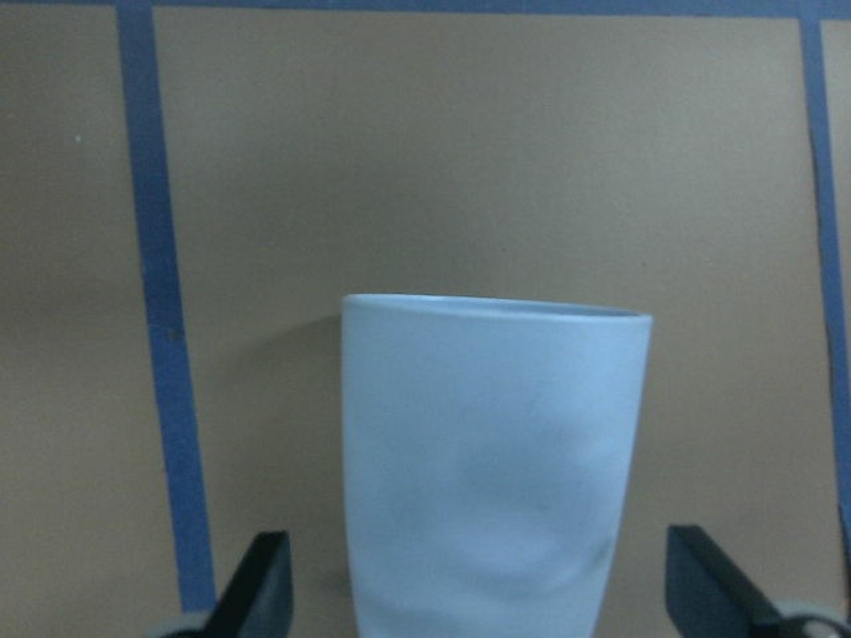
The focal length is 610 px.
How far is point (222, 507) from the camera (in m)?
0.176
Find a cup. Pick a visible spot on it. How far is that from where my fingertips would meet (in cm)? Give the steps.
Where the fingertips would meet: at (475, 545), depth ≈ 16.0 cm
Cup: at (492, 408), depth ≈ 17.2 cm
Forward = object depth - fingertip depth = 17.2 - 16.0 = 1.2 cm
Right of the fingertips ≈ 0.6 cm
Down from the fingertips ≈ -3.4 cm
Straight-line distance = sqrt(forward^2 + right^2 + down^2) = sqrt(1.2^2 + 0.6^2 + (-3.4)^2) = 3.7 cm
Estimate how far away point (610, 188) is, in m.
0.200
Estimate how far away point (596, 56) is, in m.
0.199
